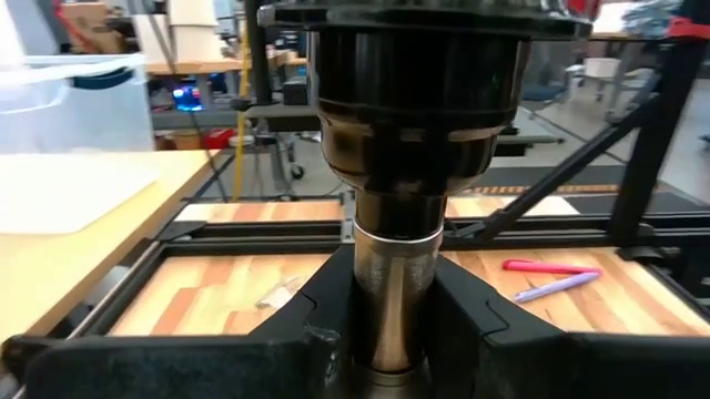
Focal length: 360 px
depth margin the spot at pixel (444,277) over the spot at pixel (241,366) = 0.046 m.
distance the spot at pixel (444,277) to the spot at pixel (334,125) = 0.041 m.
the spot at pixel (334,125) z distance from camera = 0.070 m.
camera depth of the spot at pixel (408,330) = 0.083 m.
